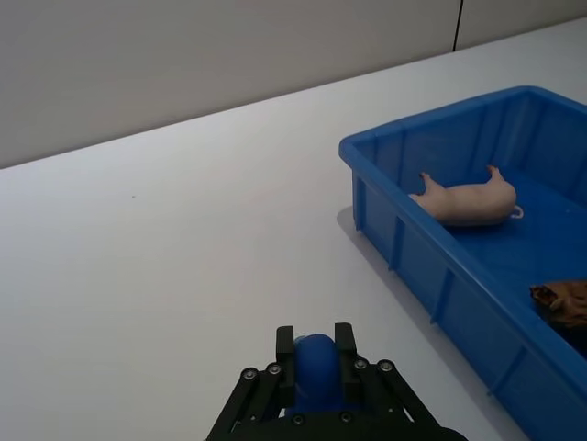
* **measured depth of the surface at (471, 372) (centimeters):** 19.1
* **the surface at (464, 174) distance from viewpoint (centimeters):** 29.7
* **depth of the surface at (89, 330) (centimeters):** 22.8
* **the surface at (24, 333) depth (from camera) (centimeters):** 22.9
